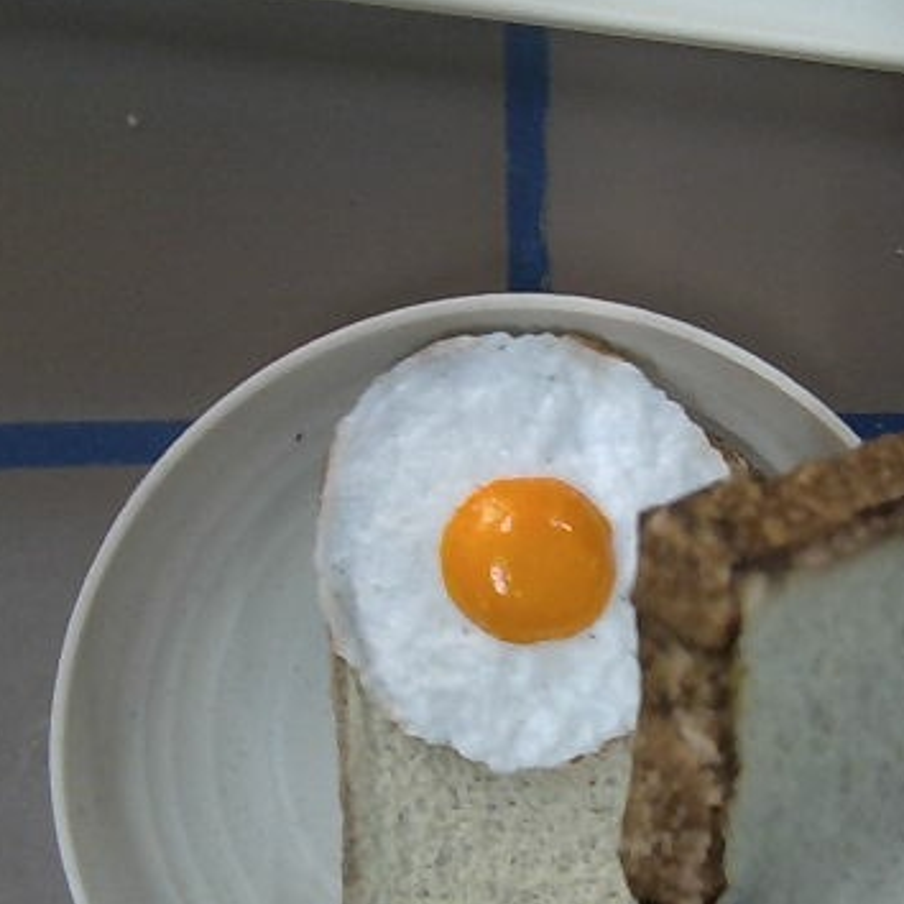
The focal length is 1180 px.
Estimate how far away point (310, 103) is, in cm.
26.3
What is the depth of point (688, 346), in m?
0.248
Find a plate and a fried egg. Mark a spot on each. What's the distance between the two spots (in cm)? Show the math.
Plate: pixel (195, 775), depth ≈ 26.4 cm
Fried egg: pixel (501, 460), depth ≈ 24.5 cm
Difference in the image plane ≈ 9.8 cm
Depth difference = 26.4 − 24.5 = 1.9 cm
Straight-line distance = √(difference in the image plane² + depth difference²) = √(9.8² + 1.9²) = 10.0 cm
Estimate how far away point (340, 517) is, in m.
0.246
